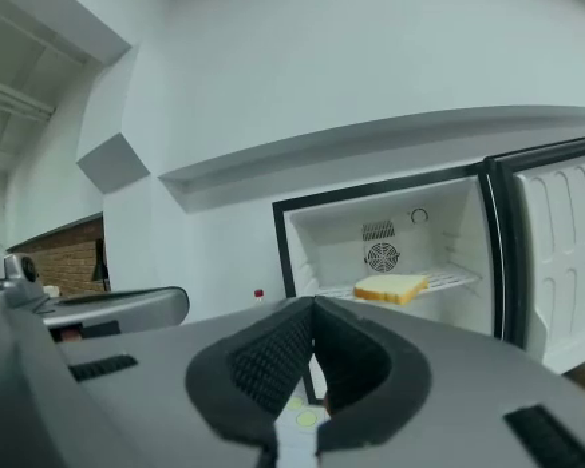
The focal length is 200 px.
**What distance is point [267, 96] from the camera at?**
23.5 in

**Judging by depth only, is point [251, 215] nearer to the viewer than the bread at [391, 290]? Answer yes or no.**
no

**what is distance of point [443, 182] to the camera**
11.8 in

**depth from camera for point [315, 225]**
20.4 in

**Camera-to-point [172, 210] range?**
31.1 in

